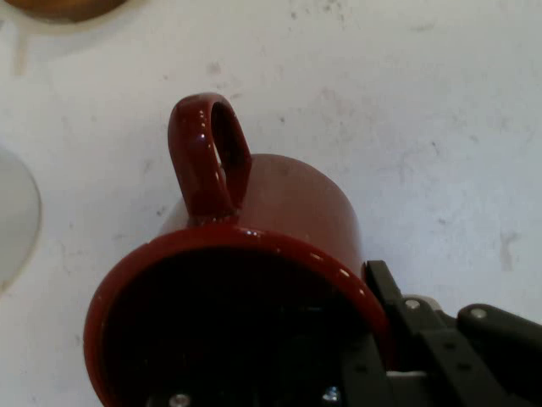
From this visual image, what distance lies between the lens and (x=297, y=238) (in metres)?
0.126

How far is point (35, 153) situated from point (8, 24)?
113mm

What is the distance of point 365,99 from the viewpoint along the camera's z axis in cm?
30.6

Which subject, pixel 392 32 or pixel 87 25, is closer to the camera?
pixel 392 32

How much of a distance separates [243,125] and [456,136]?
125mm

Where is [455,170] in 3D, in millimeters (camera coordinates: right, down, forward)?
(101, -18, 284)

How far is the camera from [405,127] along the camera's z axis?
0.973ft

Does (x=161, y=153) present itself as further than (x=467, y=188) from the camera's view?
Yes

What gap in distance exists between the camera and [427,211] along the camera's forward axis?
28.1 cm

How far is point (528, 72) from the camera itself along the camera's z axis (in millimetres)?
290

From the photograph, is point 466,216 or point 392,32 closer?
point 466,216

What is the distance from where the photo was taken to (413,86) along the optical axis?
0.991 feet

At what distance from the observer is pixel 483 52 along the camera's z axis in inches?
11.75

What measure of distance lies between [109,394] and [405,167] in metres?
0.202

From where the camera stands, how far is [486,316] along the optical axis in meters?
0.133

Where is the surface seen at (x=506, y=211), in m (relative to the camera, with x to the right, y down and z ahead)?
(0.124, 0.004, 0.273)

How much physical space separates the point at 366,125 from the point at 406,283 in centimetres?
9.5

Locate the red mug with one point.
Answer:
[254,287]
